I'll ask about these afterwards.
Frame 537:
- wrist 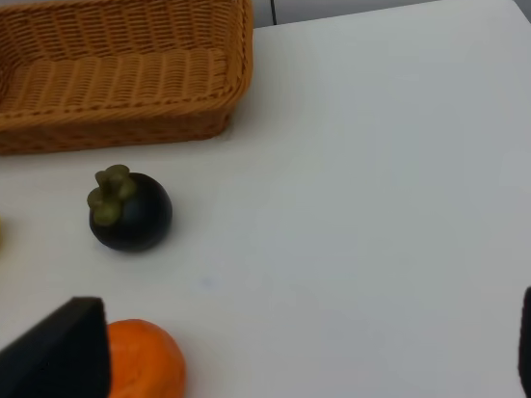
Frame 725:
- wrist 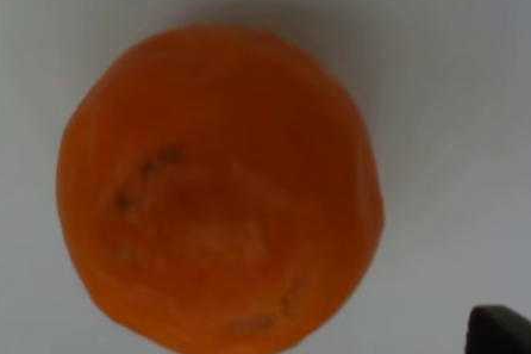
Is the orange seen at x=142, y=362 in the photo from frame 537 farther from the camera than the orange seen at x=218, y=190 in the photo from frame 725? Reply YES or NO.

YES

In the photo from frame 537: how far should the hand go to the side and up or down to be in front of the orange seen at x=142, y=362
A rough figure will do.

left by 10 cm / down by 17 cm

